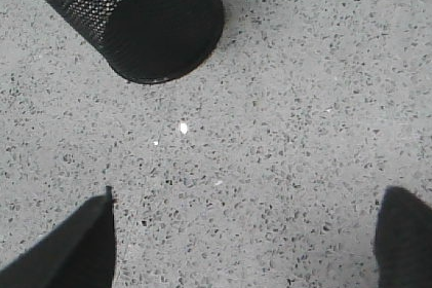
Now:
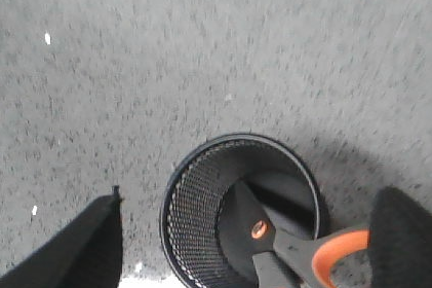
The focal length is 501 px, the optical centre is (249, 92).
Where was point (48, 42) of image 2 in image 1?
out of view
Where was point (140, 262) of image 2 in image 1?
[26, 113]
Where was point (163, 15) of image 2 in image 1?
out of view
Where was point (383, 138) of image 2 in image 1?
out of view
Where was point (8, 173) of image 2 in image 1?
out of view
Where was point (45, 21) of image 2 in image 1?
out of view
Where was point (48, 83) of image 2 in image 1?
out of view
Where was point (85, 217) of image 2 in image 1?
on the gripper
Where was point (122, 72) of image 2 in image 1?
out of view
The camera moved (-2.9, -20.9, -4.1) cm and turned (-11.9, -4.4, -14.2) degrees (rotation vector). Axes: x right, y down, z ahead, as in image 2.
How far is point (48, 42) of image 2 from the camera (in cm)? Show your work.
Same point in image 1: out of view, so can't triangulate
Depth ≈ 44.7 cm
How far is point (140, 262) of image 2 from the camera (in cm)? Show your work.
Same point in image 1: (26, 113)
Lens distortion: small
Without the rotation = (26, 113) rotated by (11.9, 4.4, 14.2) degrees = (80, -41)
Parallax in y = -41 - 262 = -303 px
Pixels from centre = -41 - 92 = -133 px
Depth = (focal length * move down - pixels from centre * move ahead) / parallax = (501 * (-20.9) - (-133) * (-4.1)) / (-303) = (-10470.9 - 545.3) / (-303) = -11016.2 / (-303) = 36.4 cm
